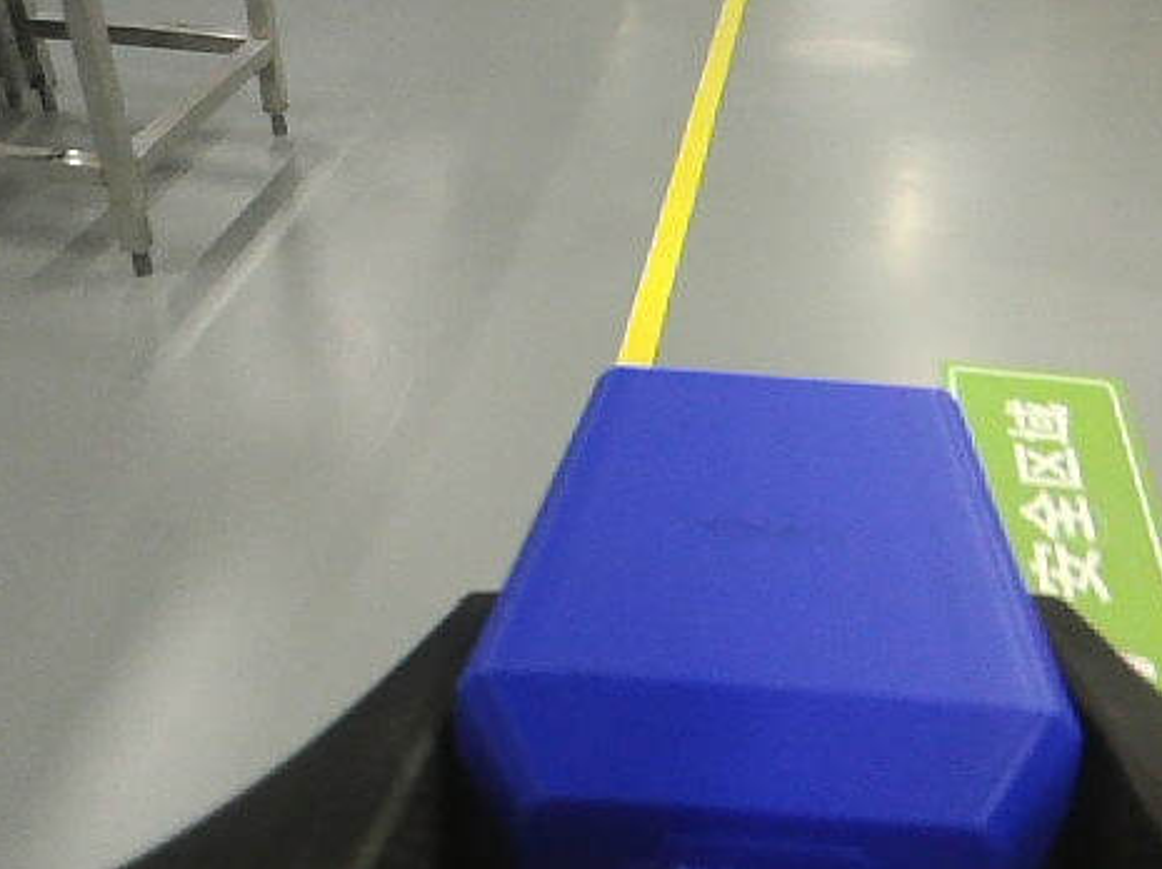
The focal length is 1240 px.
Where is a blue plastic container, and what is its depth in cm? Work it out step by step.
Location: (765, 702)
Opposite edges: (461, 692), (1065, 692)
Span in pixels = 1065 - 461 = 604 px
Real span: about 4.5 cm
Depth = focal length * real span / span in pixels = 1240 * 4.5 / 604 = 9.2 cm
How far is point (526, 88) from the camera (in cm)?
277.2
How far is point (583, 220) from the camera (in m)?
2.278
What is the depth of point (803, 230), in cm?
231.5
